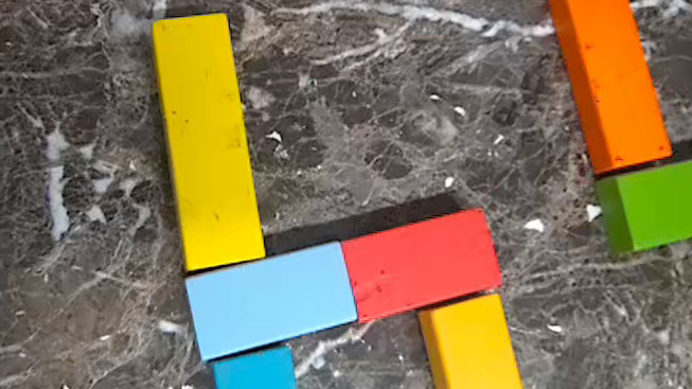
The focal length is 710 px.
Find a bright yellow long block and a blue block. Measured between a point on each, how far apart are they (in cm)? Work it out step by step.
Bright yellow long block: pixel (192, 42), depth ≈ 27.4 cm
Blue block: pixel (255, 378), depth ≈ 25.7 cm
Difference in the image plane ≈ 11.9 cm
Depth difference = 27.4 − 25.7 = 1.7 cm
Total distance = √(difference in the image plane² + depth difference²) = √(11.9² + 1.7²) = 12.0 cm
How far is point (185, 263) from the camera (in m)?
0.26
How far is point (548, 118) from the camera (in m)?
0.31
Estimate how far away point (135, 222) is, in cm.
27.3
